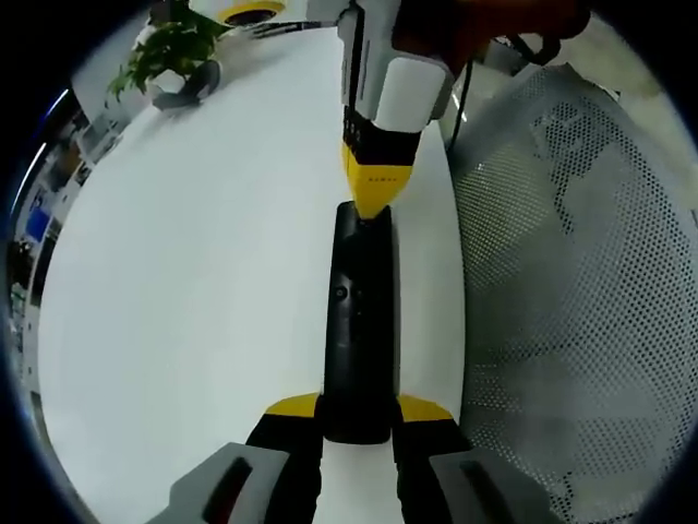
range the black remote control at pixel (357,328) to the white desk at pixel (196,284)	131 millimetres
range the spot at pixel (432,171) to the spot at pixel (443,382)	167 millimetres
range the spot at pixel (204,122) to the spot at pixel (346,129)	317 millimetres
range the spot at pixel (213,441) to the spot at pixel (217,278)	124 millimetres
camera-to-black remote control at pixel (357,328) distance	127 millimetres
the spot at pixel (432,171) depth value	180 millimetres
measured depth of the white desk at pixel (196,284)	149 millimetres
